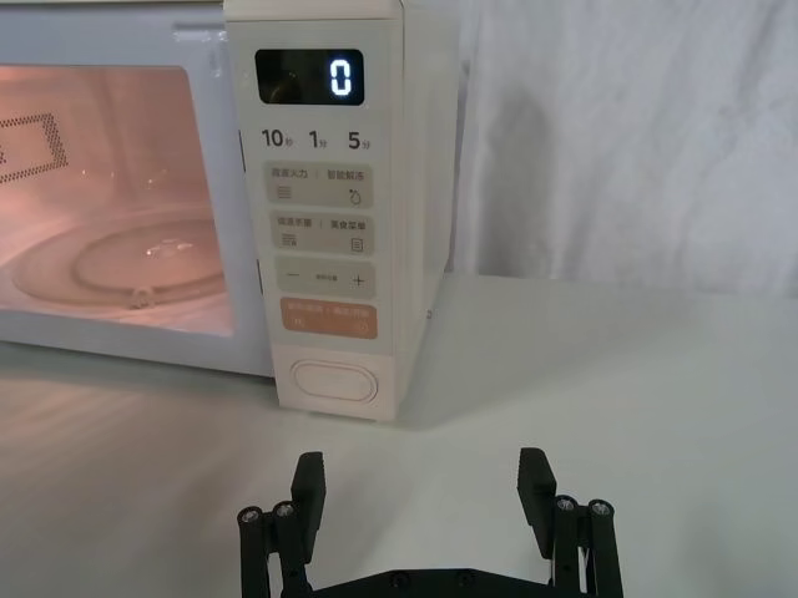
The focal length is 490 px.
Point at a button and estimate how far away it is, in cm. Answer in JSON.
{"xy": [319, 379], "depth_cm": 31.7}
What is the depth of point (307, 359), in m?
0.31
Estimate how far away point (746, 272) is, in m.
0.57
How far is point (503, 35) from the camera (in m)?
0.51
